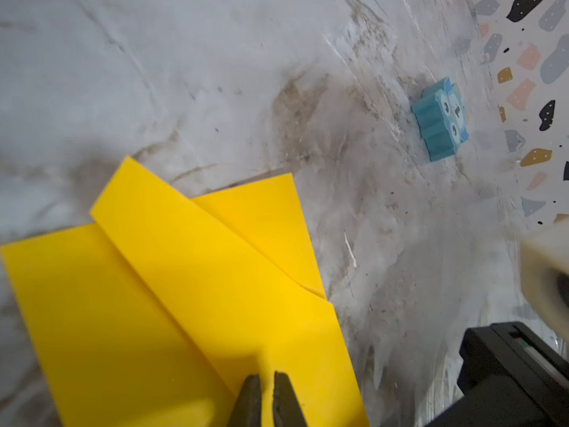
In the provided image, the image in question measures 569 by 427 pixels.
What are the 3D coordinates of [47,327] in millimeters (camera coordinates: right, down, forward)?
(-58, 26, 61)

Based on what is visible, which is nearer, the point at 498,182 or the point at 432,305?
the point at 432,305

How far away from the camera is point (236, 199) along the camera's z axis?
0.337 feet

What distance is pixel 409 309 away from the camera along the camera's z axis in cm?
17.6

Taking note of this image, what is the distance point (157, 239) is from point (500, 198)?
1.459ft

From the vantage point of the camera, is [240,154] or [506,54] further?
[506,54]

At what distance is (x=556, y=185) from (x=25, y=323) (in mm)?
695

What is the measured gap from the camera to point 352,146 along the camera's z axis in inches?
6.60

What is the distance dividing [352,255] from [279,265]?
54mm

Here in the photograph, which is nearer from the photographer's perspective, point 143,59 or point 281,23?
point 143,59

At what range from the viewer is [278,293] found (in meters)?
0.11

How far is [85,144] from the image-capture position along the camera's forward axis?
0.248 ft

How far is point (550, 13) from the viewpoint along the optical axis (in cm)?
48.5

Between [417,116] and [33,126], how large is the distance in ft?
0.81

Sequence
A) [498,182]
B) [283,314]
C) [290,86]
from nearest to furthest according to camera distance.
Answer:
[283,314]
[290,86]
[498,182]

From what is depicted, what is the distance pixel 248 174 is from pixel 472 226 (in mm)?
271

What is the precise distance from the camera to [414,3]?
29.0 centimetres

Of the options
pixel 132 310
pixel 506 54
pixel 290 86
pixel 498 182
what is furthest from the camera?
pixel 506 54

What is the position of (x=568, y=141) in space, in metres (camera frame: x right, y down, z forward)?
(0.463, -0.108, 0.493)

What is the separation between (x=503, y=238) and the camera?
0.36 m

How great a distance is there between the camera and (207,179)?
3.90 inches

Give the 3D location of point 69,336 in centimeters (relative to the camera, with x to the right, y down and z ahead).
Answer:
(-5.4, 2.9, 6.3)

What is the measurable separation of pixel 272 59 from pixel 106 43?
7.3 centimetres
